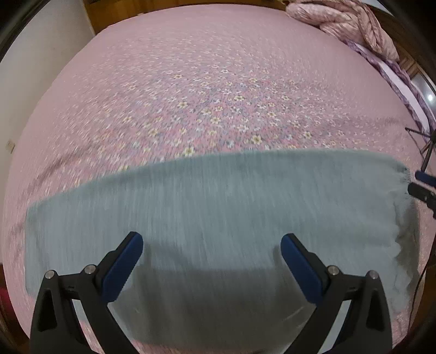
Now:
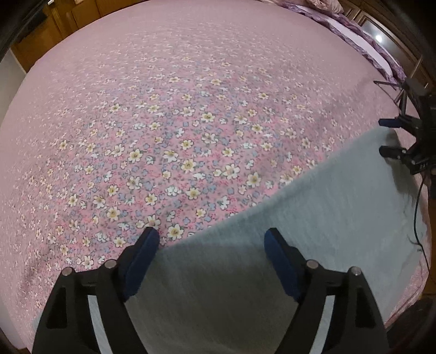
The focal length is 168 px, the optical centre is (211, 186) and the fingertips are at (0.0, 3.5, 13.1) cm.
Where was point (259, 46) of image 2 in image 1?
[300, 66]
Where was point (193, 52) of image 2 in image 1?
[245, 57]
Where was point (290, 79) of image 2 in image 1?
[313, 94]
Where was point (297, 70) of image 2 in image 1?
[324, 90]
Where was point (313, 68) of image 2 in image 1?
[341, 93]
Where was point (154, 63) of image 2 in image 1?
[214, 57]
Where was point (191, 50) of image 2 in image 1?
[245, 56]
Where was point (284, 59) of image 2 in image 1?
[315, 80]
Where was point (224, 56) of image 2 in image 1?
[267, 66]
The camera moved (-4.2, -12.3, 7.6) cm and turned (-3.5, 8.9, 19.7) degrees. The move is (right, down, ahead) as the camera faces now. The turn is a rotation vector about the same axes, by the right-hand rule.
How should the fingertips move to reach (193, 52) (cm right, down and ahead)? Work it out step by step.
Same point in image 1: (245, 57)
Lens distortion: too large to triangulate
Depth by eye ≈ 14.9 cm
Right of the camera ≈ -2.1 cm
Down from the camera ≈ -15.6 cm
Offset = (right, down, depth) - fingertips = (-2.1, -15.6, 14.9) - (0.0, 3.5, 13.1) = (-2.1, -19.1, 1.8) cm
Between the fingers? no
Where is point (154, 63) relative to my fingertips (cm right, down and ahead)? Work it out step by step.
Same point in image 1: (214, 57)
Lens distortion: too large to triangulate
Depth by eye ≈ 14.2 cm
Right of the camera ≈ -6.4 cm
Down from the camera ≈ -13.8 cm
Offset = (right, down, depth) - fingertips = (-6.4, -13.8, 14.2) - (0.0, 3.5, 13.1) = (-6.4, -17.3, 1.1) cm
Between the fingers? no
